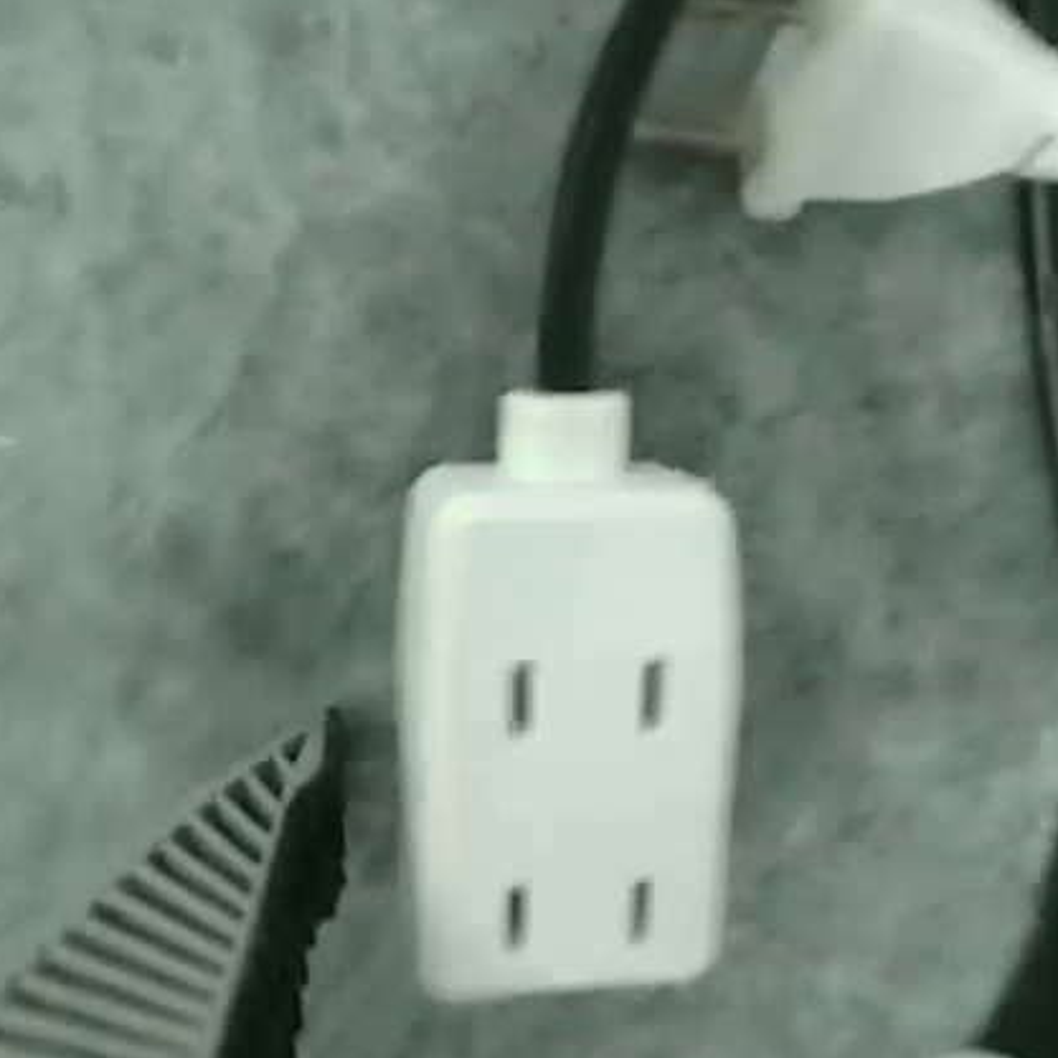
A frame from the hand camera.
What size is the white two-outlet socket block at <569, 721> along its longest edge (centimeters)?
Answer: Roughly 5.6 centimeters at its longest.
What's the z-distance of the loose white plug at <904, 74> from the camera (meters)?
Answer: It's roughly 0.106 meters from the lens.
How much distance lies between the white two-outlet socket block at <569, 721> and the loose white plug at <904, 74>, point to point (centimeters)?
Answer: Just about 6.7 centimeters.
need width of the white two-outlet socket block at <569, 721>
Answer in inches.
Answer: Maybe 1.2 inches.
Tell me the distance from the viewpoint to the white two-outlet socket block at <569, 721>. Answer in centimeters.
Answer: Maybe 10.3 centimeters.
